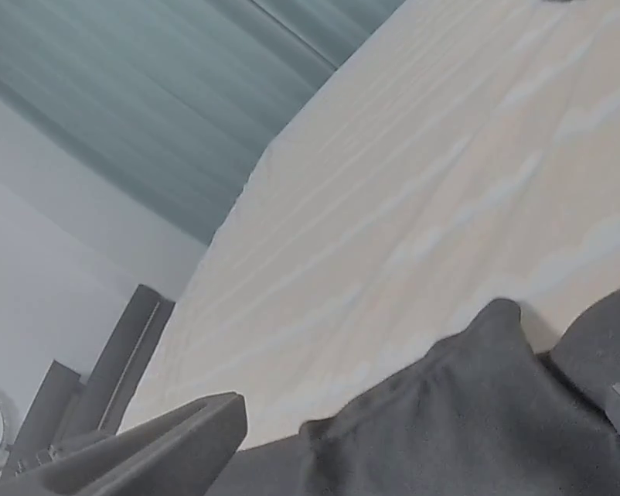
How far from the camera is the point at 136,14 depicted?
1607 mm

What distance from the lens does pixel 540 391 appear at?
120 mm

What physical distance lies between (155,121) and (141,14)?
1.901 ft

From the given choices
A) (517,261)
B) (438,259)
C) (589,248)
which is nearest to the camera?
(589,248)

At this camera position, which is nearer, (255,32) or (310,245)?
(310,245)

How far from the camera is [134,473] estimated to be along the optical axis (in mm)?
66

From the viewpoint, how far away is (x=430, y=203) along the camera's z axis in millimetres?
273

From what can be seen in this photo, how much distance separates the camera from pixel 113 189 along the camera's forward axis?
8.248 ft

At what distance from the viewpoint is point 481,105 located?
11.14 inches

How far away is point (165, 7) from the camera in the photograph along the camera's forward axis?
1.56m

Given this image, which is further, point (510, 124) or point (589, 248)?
point (510, 124)

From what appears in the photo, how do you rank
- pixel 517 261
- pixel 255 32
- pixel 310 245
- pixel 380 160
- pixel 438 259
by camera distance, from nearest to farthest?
1. pixel 517 261
2. pixel 438 259
3. pixel 380 160
4. pixel 310 245
5. pixel 255 32

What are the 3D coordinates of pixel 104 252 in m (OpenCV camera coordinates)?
(-1.247, 0.048, 2.399)

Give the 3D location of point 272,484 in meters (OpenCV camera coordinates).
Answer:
(-0.031, 0.157, 0.257)

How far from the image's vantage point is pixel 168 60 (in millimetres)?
1757

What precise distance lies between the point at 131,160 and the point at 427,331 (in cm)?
244.3

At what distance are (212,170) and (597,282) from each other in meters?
2.25

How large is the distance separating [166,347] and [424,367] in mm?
897

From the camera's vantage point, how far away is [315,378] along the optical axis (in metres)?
0.28

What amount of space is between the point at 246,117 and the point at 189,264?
118.6cm

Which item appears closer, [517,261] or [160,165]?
[517,261]

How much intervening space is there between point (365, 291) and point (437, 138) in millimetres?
146

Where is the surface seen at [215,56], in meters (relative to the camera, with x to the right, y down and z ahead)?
(-0.452, -0.827, 1.686)
